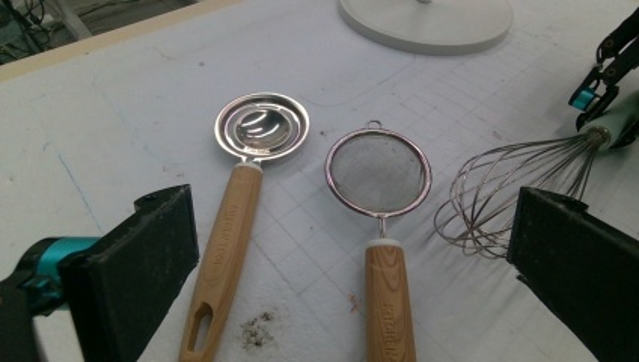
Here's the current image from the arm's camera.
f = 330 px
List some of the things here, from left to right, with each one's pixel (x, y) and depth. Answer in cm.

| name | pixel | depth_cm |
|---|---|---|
| mesh strainer | [377, 172] | 24.4 |
| round white base | [448, 27] | 35.8 |

